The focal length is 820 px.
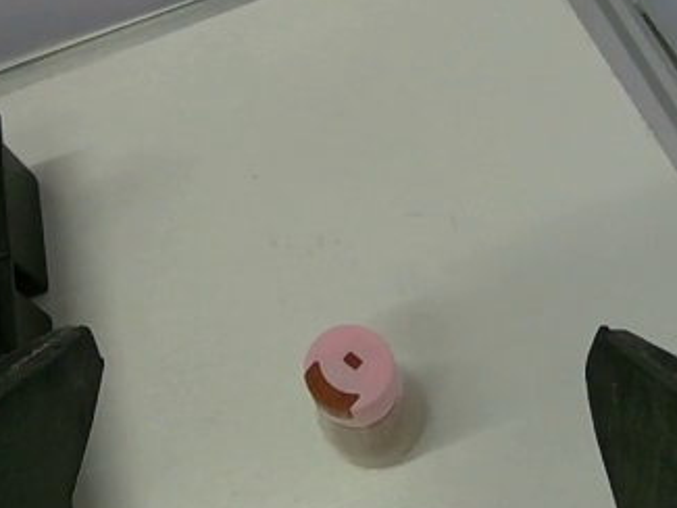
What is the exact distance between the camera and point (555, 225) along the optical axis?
1.806 ft

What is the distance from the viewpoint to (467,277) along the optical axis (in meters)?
0.545

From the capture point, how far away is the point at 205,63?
659 mm

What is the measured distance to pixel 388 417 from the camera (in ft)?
1.550

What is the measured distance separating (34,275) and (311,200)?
199 mm

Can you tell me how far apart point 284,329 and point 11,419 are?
43.8 cm

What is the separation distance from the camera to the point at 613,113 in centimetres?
57.9

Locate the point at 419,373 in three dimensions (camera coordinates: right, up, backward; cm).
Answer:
(5.1, -7.5, -52.3)

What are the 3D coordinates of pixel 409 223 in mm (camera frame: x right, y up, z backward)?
(49, 21, -569)

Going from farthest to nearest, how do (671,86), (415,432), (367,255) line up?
(671,86) > (367,255) > (415,432)

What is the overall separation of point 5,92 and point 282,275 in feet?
1.023

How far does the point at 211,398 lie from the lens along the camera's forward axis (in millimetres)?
538

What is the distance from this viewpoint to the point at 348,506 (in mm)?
495

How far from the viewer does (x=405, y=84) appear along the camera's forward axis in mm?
619

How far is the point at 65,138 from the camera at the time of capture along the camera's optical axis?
0.650 metres

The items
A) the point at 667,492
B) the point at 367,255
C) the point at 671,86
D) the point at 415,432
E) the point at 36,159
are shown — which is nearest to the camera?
the point at 667,492

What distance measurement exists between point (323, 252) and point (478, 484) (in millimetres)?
184

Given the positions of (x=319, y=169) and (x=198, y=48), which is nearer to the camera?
(x=319, y=169)

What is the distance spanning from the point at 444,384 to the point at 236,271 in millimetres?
164

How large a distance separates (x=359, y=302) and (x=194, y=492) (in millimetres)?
159

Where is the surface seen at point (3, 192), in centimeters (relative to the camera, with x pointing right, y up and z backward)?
(-22.4, 4.1, -54.5)

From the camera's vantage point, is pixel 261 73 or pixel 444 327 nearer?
pixel 444 327

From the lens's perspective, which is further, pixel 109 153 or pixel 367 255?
pixel 109 153
